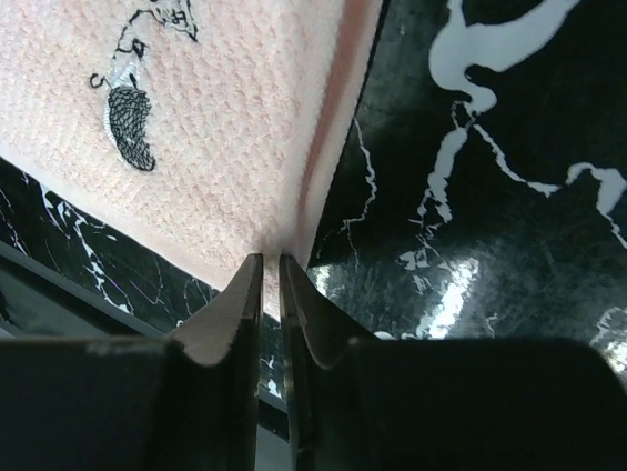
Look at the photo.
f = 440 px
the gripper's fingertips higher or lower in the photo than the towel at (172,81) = lower
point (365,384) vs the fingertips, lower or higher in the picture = lower
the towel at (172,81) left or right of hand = left
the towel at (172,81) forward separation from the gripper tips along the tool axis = 0.030 meters
